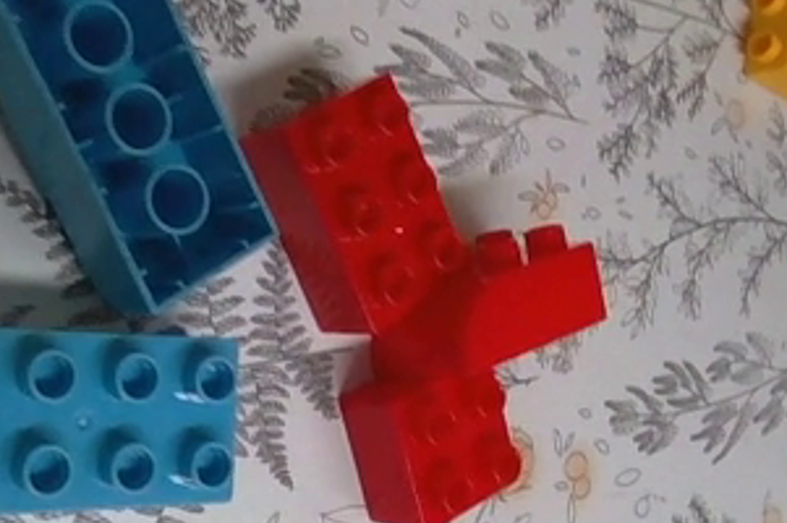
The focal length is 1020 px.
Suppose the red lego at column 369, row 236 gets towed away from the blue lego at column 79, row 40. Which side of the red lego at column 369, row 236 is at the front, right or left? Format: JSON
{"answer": "right"}
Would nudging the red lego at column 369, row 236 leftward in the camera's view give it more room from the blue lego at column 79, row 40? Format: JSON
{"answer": "no"}
